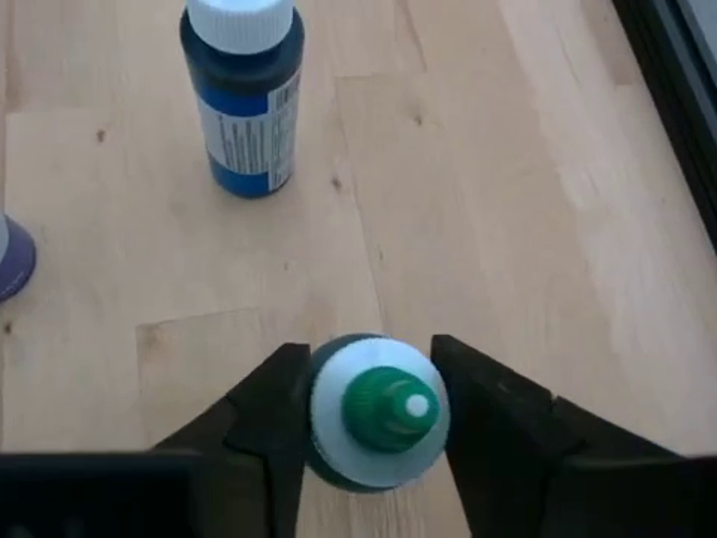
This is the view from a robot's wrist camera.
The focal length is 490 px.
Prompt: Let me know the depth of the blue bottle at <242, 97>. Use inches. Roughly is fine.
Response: 5 in

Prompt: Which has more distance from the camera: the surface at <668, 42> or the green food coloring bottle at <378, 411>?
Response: the surface at <668, 42>

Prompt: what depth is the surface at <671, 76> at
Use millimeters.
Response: 239 mm

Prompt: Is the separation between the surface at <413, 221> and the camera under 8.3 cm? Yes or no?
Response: no

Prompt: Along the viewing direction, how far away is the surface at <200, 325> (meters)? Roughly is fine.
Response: 0.18 m

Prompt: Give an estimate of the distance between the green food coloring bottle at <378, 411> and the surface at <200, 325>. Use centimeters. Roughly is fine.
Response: 12 cm

